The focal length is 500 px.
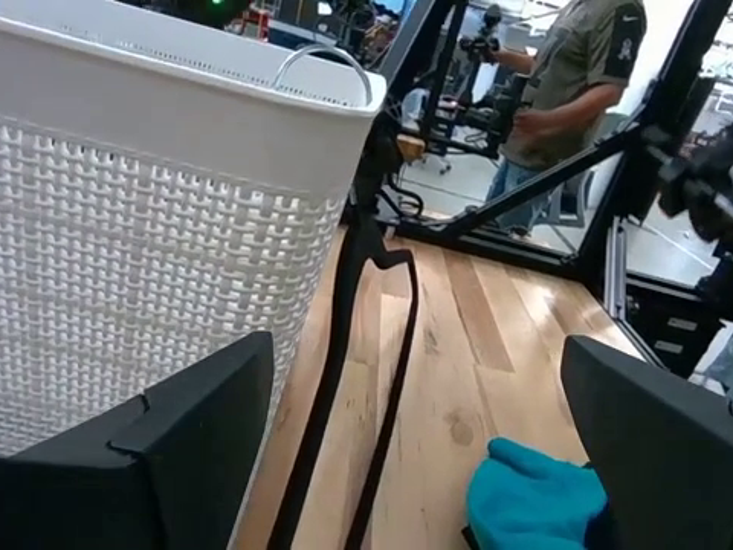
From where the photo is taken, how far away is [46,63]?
0.130 metres

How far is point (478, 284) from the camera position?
0.740 m

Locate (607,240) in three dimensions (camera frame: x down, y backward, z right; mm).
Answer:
(-63, -891, 438)

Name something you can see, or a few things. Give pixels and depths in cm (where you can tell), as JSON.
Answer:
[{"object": "bright teal cloth", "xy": [539, 492], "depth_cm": 33.7}, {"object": "thin black hanger", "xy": [370, 320]}, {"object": "person", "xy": [564, 84]}, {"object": "white woven basket", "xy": [81, 262], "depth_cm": 16.1}]

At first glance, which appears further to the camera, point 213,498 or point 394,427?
point 394,427

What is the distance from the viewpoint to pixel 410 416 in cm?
42.4

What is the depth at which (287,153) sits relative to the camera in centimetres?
14.0

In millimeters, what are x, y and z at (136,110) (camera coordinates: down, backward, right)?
(-45, -135, -62)

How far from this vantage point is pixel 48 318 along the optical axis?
0.173 m

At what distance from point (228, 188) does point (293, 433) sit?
260 mm

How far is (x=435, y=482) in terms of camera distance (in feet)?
1.181

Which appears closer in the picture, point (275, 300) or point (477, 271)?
point (275, 300)

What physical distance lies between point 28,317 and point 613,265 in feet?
2.903

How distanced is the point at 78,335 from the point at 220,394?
0.125 metres

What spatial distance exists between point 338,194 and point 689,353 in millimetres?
1157

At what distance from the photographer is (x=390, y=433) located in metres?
0.392

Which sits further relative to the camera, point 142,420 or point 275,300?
point 275,300

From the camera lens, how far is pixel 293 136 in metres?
0.138
